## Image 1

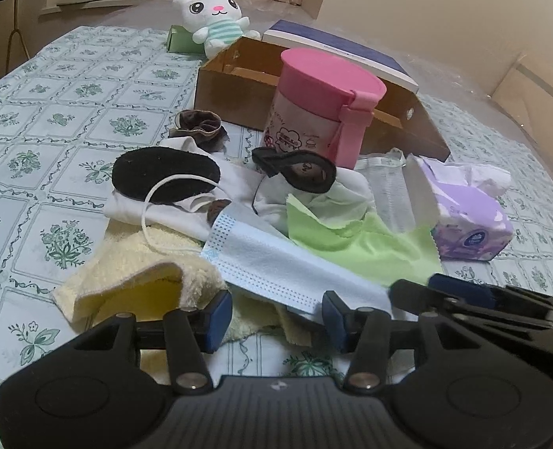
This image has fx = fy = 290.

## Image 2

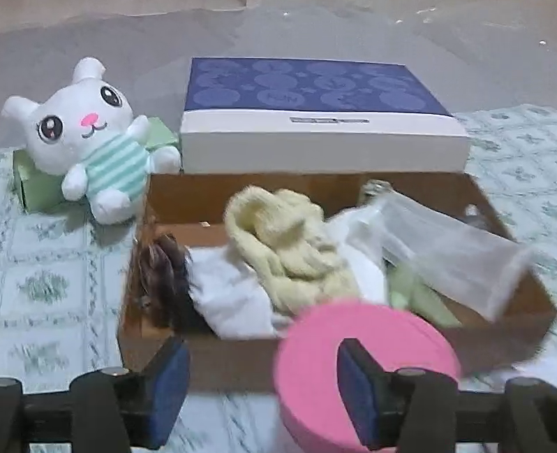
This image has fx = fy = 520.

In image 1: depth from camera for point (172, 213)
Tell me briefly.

Estimated at 7.4 in.

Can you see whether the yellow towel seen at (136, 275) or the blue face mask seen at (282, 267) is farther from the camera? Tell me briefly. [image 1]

Looks like the blue face mask.

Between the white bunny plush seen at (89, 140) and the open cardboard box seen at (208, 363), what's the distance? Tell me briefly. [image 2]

Roughly 10.7 in in a straight line.

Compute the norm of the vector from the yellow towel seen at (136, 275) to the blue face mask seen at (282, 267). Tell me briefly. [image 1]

Around 3.3 in, point to point.

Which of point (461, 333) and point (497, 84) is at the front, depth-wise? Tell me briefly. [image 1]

point (461, 333)

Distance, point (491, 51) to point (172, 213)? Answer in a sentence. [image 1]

I'd say 77.5 in.

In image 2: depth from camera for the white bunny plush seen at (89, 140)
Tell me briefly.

About 19.5 in.

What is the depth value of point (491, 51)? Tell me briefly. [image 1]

46.0 in, roughly.

